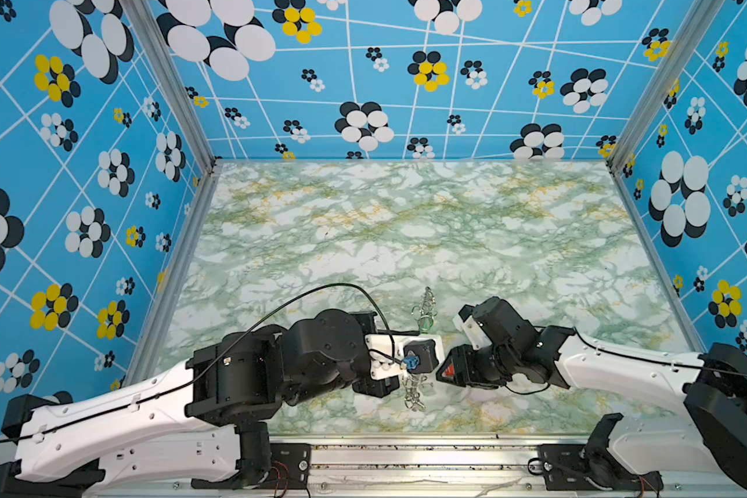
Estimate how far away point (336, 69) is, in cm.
104.4
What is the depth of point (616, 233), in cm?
106.4
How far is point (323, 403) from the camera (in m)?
0.821
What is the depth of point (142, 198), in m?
0.963
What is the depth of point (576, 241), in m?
1.047
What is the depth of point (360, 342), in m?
0.437
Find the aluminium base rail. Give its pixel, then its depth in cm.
(381, 483), 73.7 cm
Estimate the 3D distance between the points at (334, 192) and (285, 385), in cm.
75.5
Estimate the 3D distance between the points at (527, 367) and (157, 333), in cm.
76.7
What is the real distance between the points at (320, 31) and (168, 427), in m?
0.817
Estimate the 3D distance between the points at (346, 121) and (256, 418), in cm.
84.8
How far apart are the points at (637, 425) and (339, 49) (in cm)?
91.2
